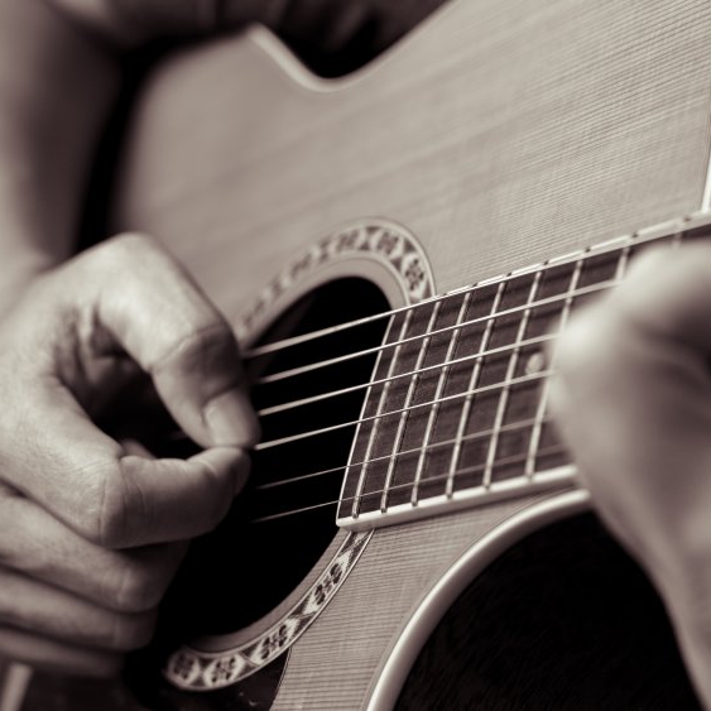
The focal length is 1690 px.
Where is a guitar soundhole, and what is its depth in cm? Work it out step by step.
Position in the image: (287, 469)
Opposite edges: (219, 633), (360, 279)
Apparent size = √((360 − 219)² + (633 − 279)²) = 381 px
True size ≈ 9.8 cm
Depth = focal length × true size / apparent size = 1690 × 9.8 / 381 = 43.5 cm
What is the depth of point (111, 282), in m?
0.45
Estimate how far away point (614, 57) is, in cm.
39.0
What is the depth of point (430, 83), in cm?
45.0
